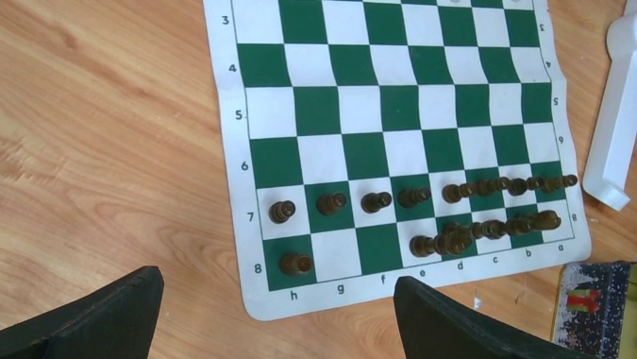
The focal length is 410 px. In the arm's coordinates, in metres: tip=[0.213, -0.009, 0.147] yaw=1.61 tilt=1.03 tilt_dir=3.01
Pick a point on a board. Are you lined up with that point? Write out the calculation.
Board: pixel (386, 94)
Going straight down, the gripper lands at: (222, 283)
Error right in the image ≈ 0.128 m
Error up in the image ≈ 0.154 m
Image right, in the arm's axes = (cos(yaw), sin(yaw)) = (cos(1.61), sin(1.61)) = (-0.039, 0.999)
Image up, in the arm's axes = (-sin(yaw), cos(yaw)) = (-0.999, -0.039)
Move = error right × image right + error up × image up = 0.128 × (-0.039, 0.999) + 0.154 × (-0.999, -0.039) = (-0.159, 0.122) m
Target = tip + move = (0.213, -0.009) + (-0.159, 0.122) = (0.054, 0.113) m
Distance to move = √((-0.159)² + 0.122²) = 0.200 m
Lined up (within 0.02 m)? 0.200 ≥ 0.02, so no
